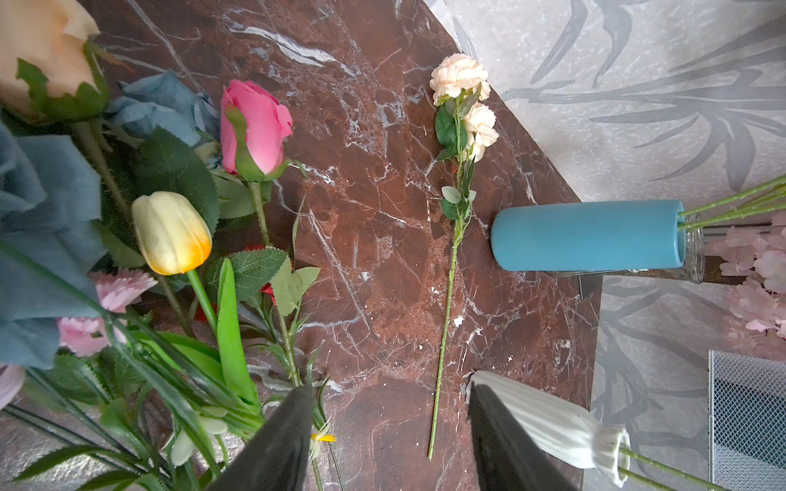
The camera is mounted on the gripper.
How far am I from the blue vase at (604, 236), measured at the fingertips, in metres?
Around 0.355 metres, I'd say.

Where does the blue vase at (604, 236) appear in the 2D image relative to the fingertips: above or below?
In the 2D image, the blue vase at (604, 236) is above the fingertips.

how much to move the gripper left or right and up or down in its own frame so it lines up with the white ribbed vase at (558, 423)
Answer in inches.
Go 7.5 inches to the right and 8.8 inches down.

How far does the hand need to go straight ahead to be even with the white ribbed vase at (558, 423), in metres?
0.130 metres or so.

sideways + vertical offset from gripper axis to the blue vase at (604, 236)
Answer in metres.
Aligning the claw with the blue vase at (604, 236) in gripper coordinates takes 0.258 metres to the right and 0.054 metres down.

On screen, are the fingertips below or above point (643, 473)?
In the 2D image, the fingertips are above point (643, 473).

